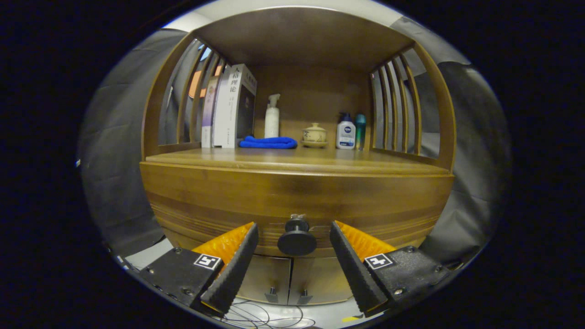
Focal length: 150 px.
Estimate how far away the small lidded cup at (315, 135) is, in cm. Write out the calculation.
Real span ≈ 6.9 cm
Edges: (302, 134), (326, 136)
Span in pixels = sqrt((326 - 302)^2 + (136 - 134)^2) = 24 px
Depth = focal length * real span / span in pixels = 150 * 6.9 / 24 = 43.1 cm
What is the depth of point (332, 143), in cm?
48.6
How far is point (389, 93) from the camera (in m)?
0.33
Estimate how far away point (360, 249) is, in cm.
8.7
